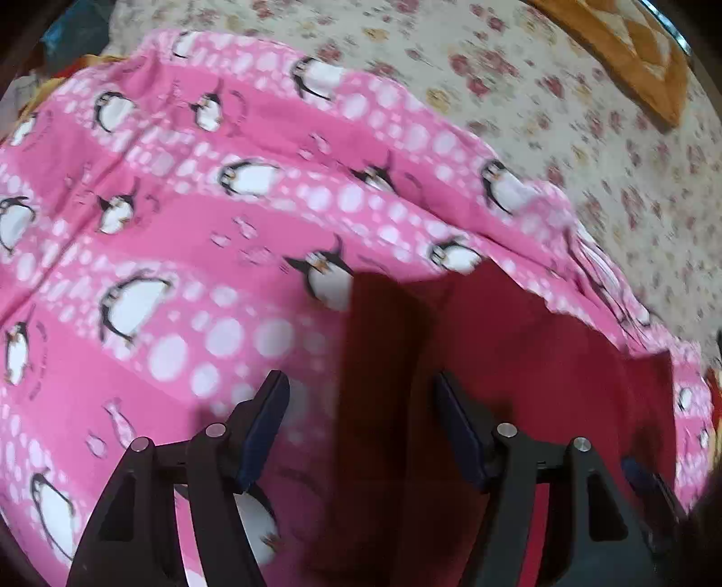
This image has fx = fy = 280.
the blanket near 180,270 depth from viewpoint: 0.134 m
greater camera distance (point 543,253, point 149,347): point 543,253
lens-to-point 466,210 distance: 0.218 m
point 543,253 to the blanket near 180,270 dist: 0.300 m
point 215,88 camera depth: 0.184 m
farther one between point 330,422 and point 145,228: point 145,228
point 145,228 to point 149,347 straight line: 0.104 m
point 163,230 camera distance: 0.152 m
